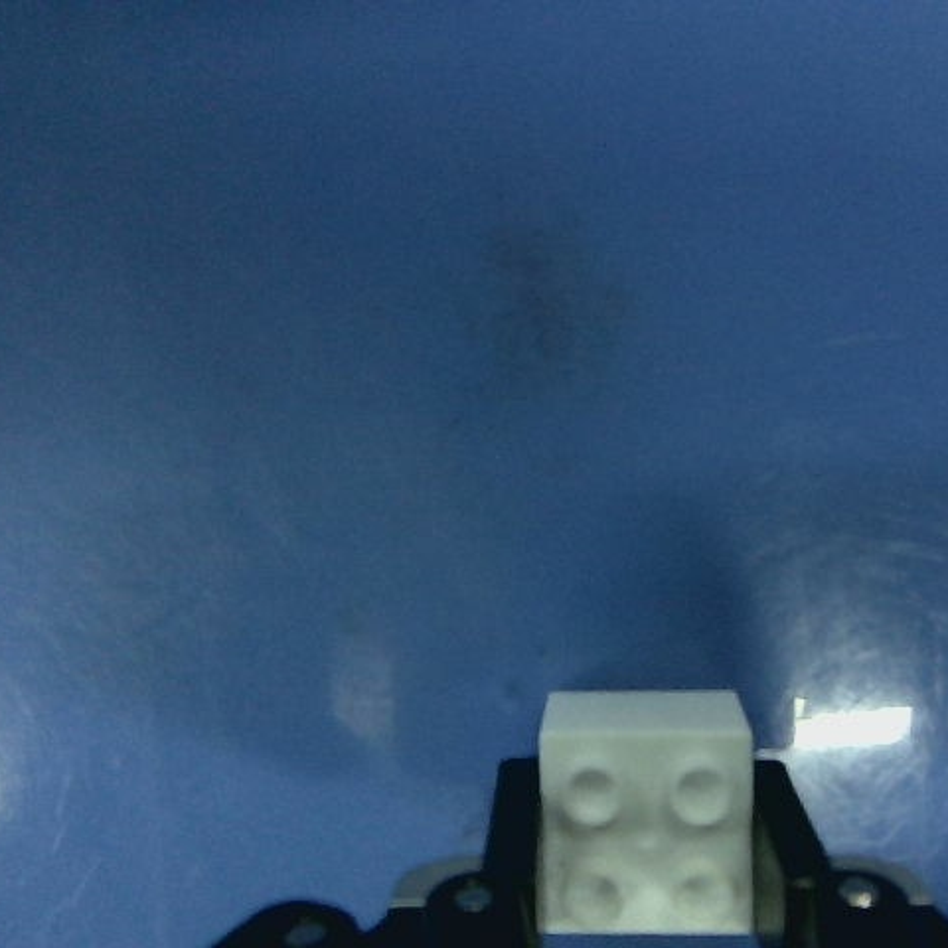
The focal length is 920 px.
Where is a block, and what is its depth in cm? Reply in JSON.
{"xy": [646, 790], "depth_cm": 13.8}
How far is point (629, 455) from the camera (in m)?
0.160
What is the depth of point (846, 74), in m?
0.156
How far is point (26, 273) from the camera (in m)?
0.151
